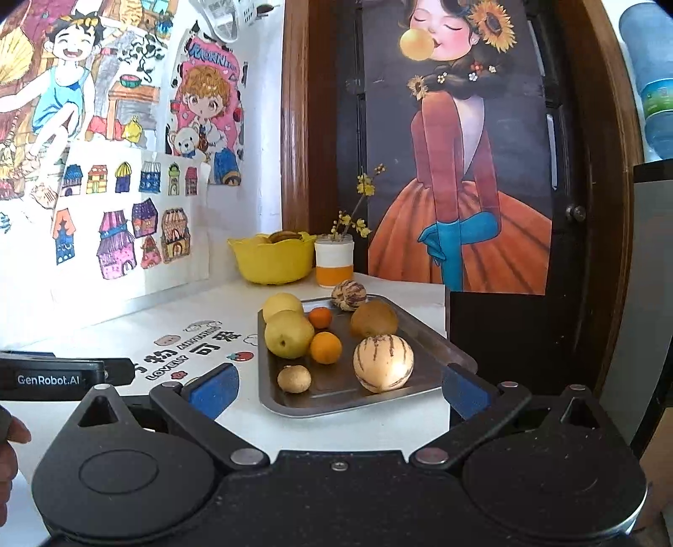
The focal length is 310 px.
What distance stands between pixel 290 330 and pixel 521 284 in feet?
2.777

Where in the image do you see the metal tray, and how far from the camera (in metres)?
(423, 337), 0.361 metres

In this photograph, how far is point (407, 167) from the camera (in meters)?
0.895

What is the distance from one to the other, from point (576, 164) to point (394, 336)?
0.958 m

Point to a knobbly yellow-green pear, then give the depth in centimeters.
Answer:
(288, 333), 32.1 centimeters

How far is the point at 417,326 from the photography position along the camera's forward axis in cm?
38.4

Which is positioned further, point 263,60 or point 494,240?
point 494,240

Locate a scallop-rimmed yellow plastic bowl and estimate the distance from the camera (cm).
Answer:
(268, 260), 63.7 cm

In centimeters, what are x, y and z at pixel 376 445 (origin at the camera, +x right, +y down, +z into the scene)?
(2.6, 11.1, 20.5)

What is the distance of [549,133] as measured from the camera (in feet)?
2.419

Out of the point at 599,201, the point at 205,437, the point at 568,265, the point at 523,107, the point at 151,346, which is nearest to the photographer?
the point at 205,437

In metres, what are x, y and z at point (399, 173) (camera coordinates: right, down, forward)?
(0.182, -0.359, 0.905)

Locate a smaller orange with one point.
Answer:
(319, 317)

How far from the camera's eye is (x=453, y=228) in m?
0.905

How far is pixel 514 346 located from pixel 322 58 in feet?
3.675

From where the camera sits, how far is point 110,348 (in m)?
0.335

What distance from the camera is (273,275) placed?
2.156 feet

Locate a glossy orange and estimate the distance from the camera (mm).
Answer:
(326,348), 321 mm

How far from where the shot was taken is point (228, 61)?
585mm

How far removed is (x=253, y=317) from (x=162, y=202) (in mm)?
281

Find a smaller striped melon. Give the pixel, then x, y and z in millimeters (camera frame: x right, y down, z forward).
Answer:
(348,295), at (12, 8, 475)

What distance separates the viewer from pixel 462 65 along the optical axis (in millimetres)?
755
